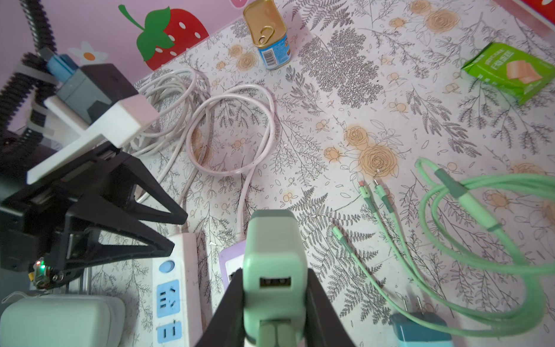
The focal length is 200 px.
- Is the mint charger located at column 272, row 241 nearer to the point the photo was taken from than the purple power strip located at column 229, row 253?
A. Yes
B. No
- A.
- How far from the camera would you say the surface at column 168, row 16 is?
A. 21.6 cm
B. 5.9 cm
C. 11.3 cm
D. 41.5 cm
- D.
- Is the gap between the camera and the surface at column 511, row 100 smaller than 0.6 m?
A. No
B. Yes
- B.
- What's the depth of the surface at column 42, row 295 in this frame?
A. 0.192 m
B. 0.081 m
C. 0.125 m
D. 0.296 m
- D.
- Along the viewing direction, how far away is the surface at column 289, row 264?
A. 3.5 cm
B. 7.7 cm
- B.
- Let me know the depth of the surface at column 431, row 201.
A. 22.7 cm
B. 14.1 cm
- A.
